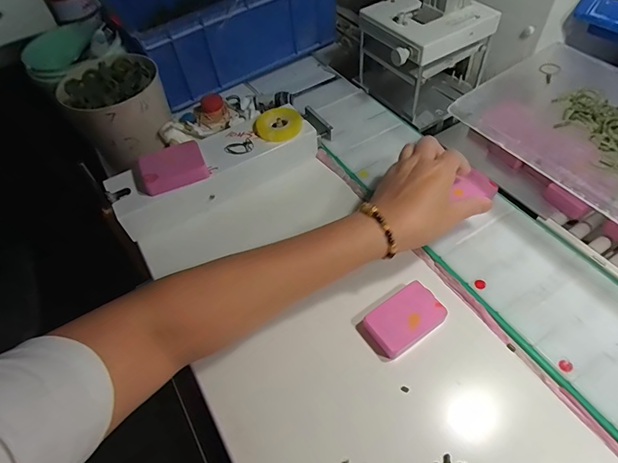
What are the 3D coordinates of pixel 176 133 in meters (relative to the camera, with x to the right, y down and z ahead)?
(-0.167, -0.123, 0.502)

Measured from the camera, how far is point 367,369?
0.368 meters

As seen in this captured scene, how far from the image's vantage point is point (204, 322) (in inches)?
11.90

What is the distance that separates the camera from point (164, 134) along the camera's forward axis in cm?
48.9

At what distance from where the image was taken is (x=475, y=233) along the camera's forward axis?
0.427 m

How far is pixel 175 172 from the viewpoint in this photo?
446 mm

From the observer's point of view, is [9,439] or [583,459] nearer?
[9,439]

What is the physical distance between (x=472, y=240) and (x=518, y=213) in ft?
0.230

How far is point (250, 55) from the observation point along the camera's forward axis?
629 mm

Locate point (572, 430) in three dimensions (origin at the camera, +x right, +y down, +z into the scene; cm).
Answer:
(21.0, 15.9, 31.6)

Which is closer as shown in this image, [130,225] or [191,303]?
[191,303]

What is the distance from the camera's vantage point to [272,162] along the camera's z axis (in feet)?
1.631

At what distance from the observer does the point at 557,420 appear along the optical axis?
1.055 feet

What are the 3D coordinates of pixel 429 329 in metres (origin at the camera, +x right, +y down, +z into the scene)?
(0.112, 0.090, 0.367)

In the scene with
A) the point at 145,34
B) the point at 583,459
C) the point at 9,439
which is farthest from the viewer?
the point at 145,34

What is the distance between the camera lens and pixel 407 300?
1.220 feet

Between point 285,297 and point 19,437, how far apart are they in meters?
0.194

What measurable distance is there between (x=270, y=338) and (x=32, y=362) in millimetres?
204

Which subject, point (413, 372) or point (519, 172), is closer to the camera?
point (413, 372)

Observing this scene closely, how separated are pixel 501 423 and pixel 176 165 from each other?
15.73 inches

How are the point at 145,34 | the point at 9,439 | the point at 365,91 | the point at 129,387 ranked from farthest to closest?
the point at 365,91 > the point at 145,34 > the point at 129,387 > the point at 9,439

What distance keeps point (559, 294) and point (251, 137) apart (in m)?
0.377

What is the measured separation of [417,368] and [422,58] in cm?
35.5
